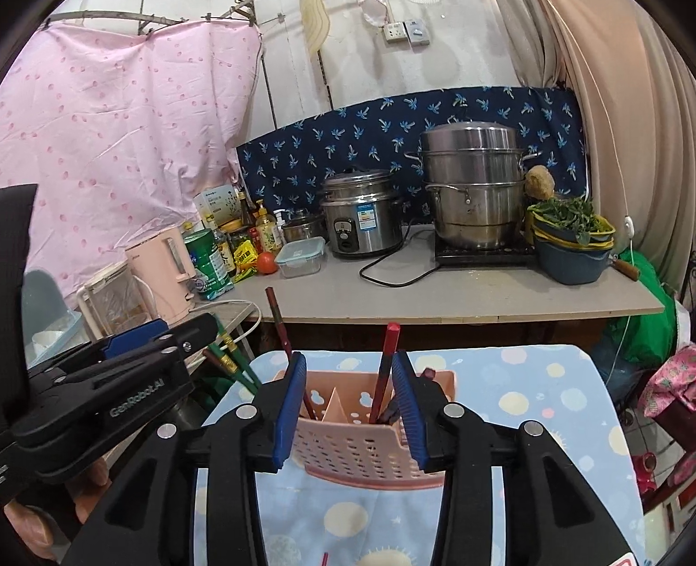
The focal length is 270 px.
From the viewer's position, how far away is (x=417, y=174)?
955mm

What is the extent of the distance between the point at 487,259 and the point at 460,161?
10.02 inches

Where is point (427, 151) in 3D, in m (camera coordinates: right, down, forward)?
(0.204, -0.341, 0.631)

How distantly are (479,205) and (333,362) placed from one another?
19.14 inches

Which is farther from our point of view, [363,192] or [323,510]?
[363,192]

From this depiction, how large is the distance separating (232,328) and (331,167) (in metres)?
0.748

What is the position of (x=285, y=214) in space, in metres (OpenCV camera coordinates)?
(-0.283, -0.309, 1.186)

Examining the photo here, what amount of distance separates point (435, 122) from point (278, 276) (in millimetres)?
775

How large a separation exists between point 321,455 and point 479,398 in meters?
0.244

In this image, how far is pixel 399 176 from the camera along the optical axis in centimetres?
97.4

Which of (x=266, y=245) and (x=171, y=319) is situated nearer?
(x=171, y=319)

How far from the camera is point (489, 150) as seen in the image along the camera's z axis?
515 mm

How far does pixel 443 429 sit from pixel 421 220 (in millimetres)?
1067

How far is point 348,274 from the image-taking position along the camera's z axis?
2.527 ft

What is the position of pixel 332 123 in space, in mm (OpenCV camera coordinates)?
(-61, -622, 934)

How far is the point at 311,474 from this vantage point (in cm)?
29.4

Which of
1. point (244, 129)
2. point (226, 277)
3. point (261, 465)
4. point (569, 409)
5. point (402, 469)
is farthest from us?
point (244, 129)

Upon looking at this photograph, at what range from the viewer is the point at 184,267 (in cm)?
64.4

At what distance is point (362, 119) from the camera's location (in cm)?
89.7

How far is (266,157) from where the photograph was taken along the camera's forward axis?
3.566 ft

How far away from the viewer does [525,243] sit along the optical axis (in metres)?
0.629

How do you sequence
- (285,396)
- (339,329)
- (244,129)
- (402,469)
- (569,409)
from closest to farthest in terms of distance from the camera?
(285,396)
(402,469)
(569,409)
(339,329)
(244,129)

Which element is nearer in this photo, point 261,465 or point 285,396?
point 261,465
